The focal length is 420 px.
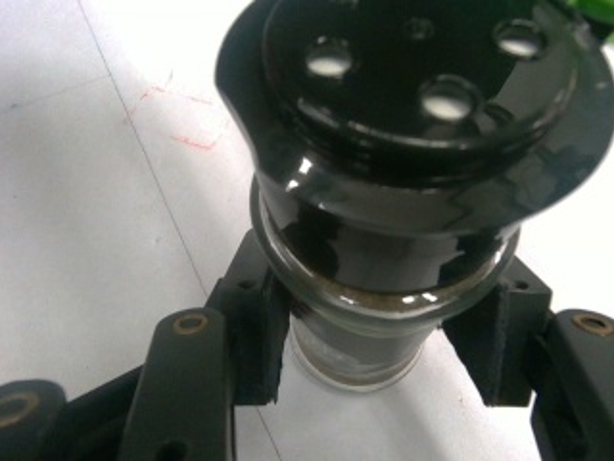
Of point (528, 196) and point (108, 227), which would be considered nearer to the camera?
point (528, 196)

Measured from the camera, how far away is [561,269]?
13.9 centimetres

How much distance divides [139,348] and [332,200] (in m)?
0.116

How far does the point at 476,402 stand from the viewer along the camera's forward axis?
121 millimetres

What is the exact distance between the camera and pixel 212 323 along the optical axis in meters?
0.065

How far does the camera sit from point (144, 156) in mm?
171

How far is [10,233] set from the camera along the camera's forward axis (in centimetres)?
15.6

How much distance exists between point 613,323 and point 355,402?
77 mm

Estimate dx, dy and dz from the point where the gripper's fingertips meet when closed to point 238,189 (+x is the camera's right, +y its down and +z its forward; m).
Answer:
(-0.040, -0.022, 0.049)

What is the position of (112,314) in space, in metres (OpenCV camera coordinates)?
(-0.064, 0.027, 0.140)

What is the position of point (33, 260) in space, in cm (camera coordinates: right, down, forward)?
(-9.6, 1.0, 15.1)

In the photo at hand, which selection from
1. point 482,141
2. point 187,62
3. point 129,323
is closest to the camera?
point 482,141

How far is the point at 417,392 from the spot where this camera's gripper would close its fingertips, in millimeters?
47

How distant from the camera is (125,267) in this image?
147 millimetres

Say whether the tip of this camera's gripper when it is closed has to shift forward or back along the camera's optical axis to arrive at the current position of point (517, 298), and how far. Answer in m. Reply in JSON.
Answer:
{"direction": "back", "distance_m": 0.042}

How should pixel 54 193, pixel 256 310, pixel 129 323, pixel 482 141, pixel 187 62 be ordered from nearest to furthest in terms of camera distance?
1. pixel 482 141
2. pixel 256 310
3. pixel 129 323
4. pixel 54 193
5. pixel 187 62

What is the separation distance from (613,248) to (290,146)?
0.150 m

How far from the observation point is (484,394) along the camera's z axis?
7.6 cm

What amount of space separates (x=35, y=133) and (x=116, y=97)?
0.117 feet

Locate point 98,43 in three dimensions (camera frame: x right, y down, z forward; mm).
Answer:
(-100, -90, 205)

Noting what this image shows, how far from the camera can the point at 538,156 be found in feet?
0.130

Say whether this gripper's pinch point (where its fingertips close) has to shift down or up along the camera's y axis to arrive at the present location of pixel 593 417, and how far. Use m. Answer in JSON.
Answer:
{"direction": "down", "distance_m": 0.017}

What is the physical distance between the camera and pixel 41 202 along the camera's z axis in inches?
6.38

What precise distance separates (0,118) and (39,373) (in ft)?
0.382

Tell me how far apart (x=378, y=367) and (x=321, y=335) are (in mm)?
22

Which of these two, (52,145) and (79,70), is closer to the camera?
(52,145)

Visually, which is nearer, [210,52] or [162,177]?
[162,177]
